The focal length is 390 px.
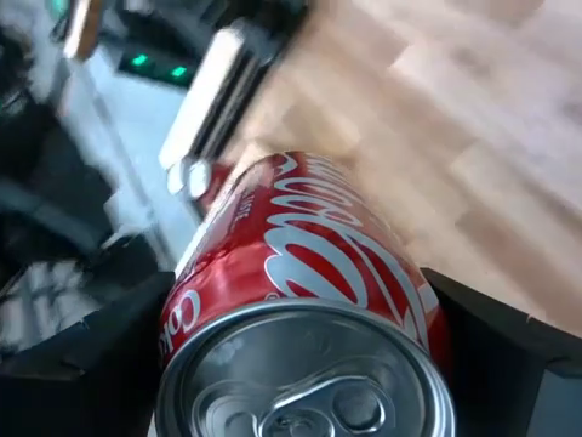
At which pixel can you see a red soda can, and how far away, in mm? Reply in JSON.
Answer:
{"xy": [189, 302], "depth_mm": 79}

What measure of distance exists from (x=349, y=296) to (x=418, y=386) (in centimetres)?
2.2

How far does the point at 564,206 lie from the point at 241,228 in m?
0.38

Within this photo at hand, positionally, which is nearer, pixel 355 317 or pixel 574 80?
pixel 355 317

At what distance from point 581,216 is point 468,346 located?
14.23 inches

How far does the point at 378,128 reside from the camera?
485 mm

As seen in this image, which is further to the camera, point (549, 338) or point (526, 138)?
point (526, 138)

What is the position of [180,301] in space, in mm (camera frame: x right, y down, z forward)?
(-24, 18, 81)

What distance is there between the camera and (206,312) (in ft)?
0.25

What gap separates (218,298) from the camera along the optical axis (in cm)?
7.6

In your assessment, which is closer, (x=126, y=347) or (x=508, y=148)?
(x=126, y=347)

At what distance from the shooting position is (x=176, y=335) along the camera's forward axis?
0.251ft

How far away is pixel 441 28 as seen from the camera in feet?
1.43

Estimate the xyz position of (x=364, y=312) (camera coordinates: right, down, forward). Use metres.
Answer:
(0.013, 0.018, 0.074)

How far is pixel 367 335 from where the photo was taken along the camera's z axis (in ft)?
0.25

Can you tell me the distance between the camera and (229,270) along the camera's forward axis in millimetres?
80

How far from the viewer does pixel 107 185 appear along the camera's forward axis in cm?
23.2

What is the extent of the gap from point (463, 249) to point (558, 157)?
11.7 cm
